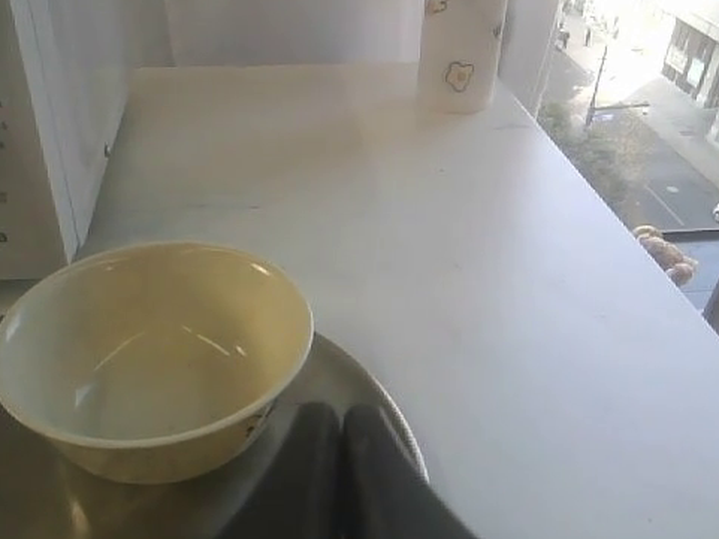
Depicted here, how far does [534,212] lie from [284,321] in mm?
243

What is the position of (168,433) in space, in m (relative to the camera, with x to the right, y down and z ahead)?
(-0.084, 0.072, 0.321)

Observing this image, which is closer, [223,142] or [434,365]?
[434,365]

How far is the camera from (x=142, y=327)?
361 mm

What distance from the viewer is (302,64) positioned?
782 millimetres

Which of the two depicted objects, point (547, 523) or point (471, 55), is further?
point (471, 55)

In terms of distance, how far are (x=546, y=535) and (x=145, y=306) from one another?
0.208 metres

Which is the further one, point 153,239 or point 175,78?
point 175,78

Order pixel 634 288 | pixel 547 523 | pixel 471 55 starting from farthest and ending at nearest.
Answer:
pixel 471 55 → pixel 634 288 → pixel 547 523

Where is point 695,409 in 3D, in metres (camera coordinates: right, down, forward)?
(0.158, 0.066, 0.356)

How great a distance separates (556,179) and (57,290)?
0.364 m

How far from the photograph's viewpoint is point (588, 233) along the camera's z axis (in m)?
0.487

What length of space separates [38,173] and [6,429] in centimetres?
12.6

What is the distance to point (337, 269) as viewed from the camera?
0.444 m

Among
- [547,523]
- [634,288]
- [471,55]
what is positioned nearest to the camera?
[547,523]

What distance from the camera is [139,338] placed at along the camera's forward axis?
361 mm

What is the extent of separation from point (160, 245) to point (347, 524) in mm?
285

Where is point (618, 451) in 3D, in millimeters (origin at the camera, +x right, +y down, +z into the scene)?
(114, 80, 332)

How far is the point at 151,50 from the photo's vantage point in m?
0.754

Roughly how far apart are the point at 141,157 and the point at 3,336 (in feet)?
0.923

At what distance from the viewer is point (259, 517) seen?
0.081m

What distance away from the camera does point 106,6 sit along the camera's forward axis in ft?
1.768

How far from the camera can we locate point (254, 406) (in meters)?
0.271
